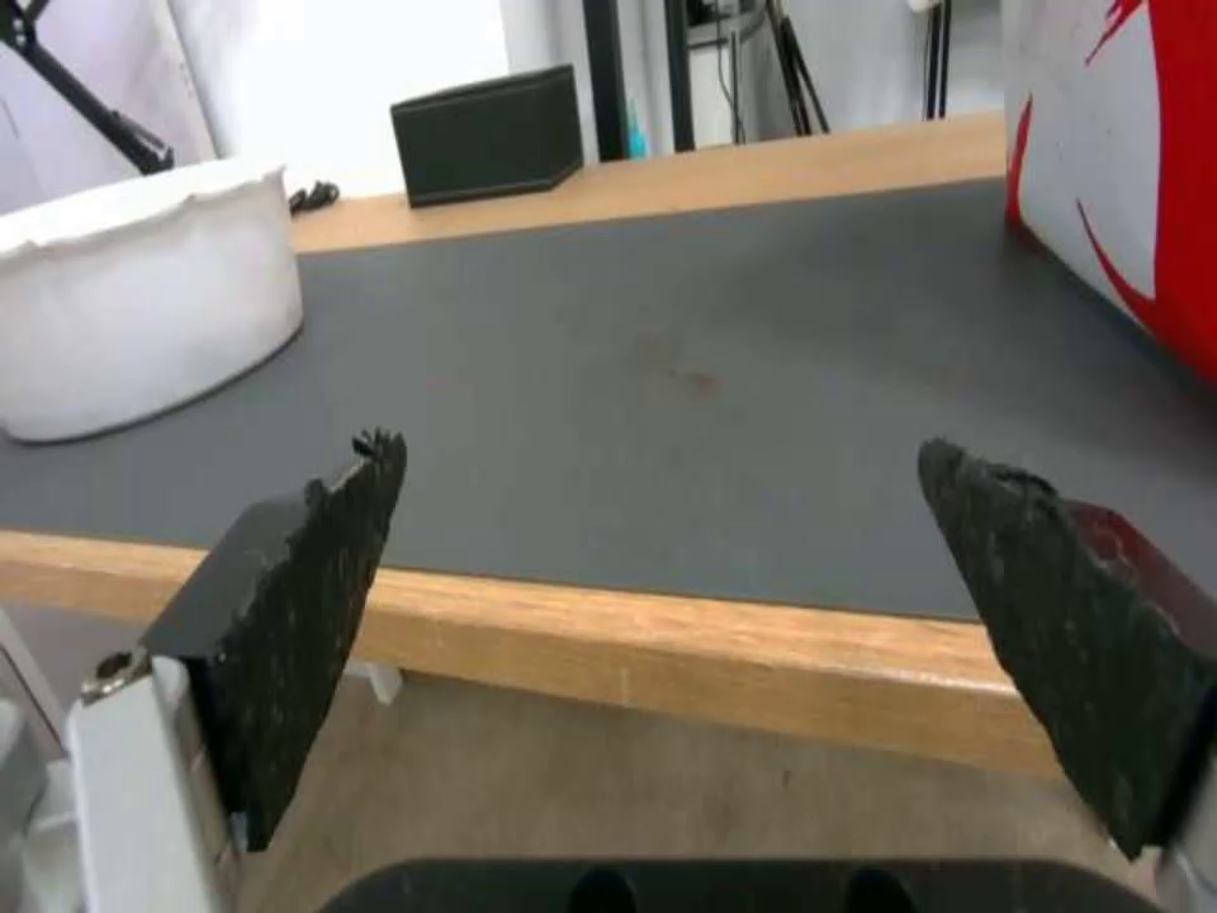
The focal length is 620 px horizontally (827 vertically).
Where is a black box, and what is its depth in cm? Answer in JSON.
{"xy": [496, 137], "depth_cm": 73.4}
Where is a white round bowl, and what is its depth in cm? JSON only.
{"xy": [150, 289], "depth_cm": 36.6}
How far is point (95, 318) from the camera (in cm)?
36.1
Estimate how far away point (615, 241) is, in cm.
52.5
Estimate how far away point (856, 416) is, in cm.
27.4
